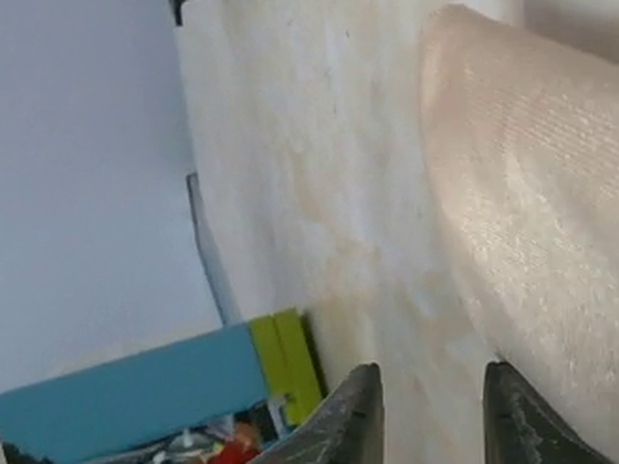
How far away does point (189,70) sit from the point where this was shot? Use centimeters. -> Roughly 54.7 centimeters.
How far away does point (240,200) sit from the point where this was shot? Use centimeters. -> Roughly 44.9 centimeters.
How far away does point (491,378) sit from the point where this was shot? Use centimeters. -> Roughly 13.4 centimeters.
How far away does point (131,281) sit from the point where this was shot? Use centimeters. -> Roughly 78.3 centimeters.
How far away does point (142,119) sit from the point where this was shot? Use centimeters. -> Roughly 69.0 centimeters.
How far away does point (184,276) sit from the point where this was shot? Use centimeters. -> Roughly 79.7 centimeters.
